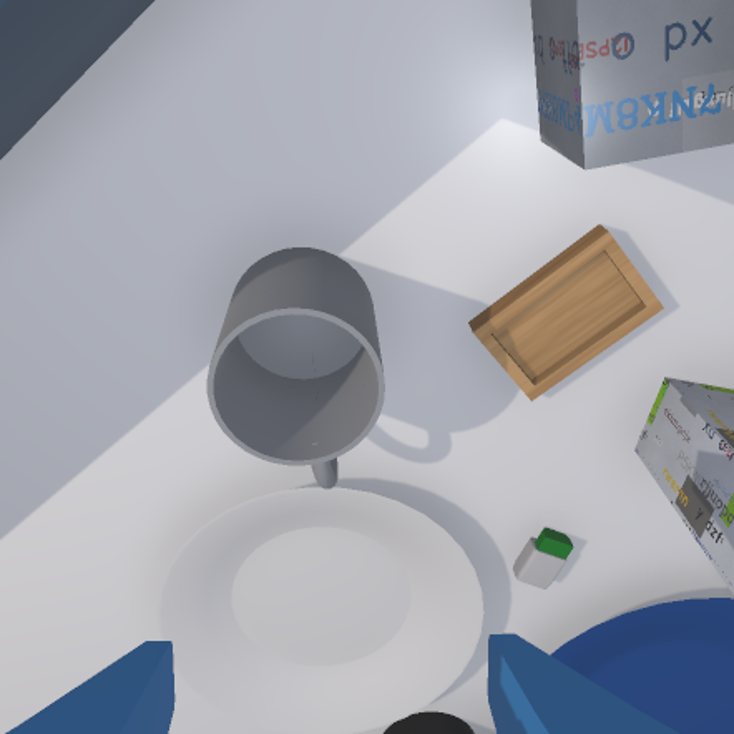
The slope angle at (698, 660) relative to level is 0 deg.
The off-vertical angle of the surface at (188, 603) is 61 deg.
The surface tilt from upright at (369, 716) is 62 deg.
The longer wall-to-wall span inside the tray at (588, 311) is 77 millimetres.
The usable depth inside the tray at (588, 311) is 8 millimetres.
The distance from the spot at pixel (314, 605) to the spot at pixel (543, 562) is 159 millimetres.
